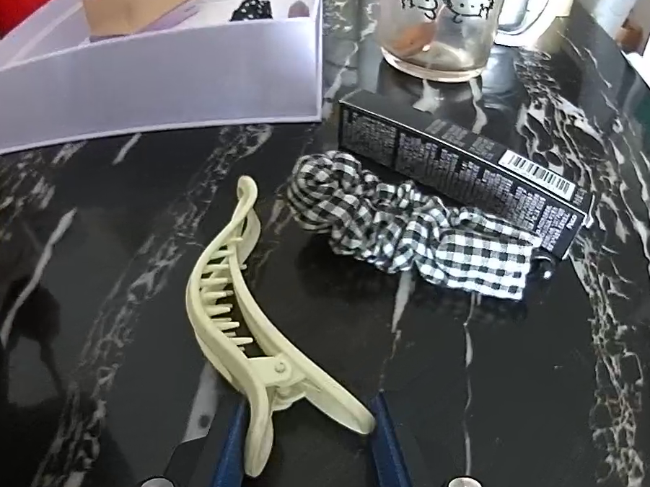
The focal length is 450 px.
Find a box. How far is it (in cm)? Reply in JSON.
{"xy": [474, 170], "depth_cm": 16.5}
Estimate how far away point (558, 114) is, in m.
0.231
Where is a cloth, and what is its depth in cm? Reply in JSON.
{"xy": [398, 228], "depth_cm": 14.7}
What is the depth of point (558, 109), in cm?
23.5
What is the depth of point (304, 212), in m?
0.150
